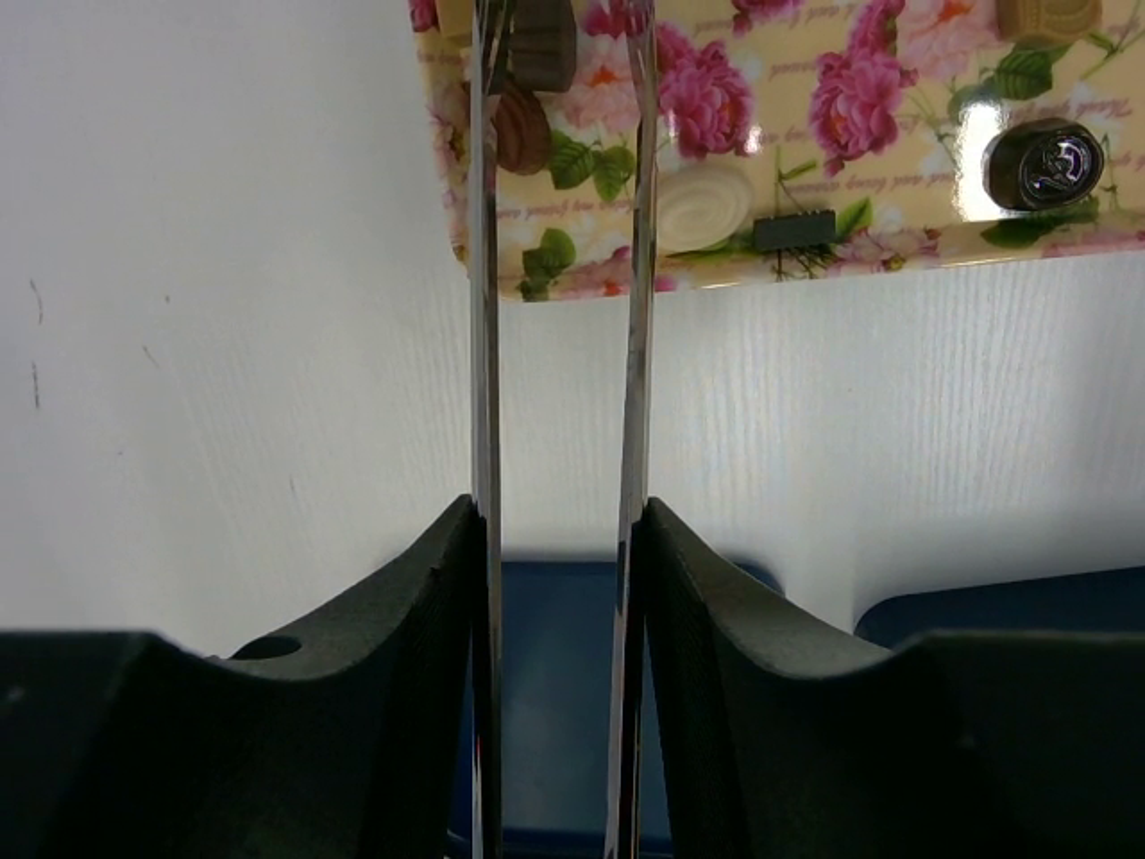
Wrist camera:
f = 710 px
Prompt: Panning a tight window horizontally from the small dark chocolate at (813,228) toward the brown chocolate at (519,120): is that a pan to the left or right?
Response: Left.

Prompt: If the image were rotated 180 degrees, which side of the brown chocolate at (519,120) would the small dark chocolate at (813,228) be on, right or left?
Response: Left.

